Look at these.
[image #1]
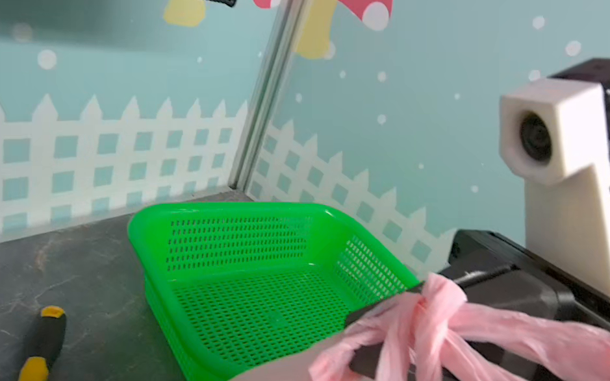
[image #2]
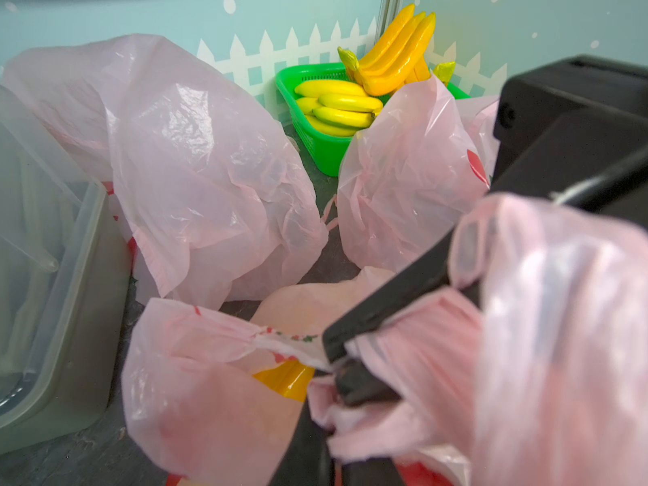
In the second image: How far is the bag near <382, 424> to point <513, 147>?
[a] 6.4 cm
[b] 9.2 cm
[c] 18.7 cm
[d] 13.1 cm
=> b
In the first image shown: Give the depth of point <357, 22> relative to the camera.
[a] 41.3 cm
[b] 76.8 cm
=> b
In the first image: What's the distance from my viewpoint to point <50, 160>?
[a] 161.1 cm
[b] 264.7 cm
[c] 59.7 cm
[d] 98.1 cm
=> c
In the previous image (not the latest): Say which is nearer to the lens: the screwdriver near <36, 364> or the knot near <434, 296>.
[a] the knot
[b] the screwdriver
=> a
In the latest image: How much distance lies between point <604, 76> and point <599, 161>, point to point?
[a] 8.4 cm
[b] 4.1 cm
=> b
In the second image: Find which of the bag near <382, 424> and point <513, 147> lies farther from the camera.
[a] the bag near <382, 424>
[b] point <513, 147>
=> b
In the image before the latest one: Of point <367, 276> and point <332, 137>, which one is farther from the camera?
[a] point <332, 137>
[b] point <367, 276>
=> a
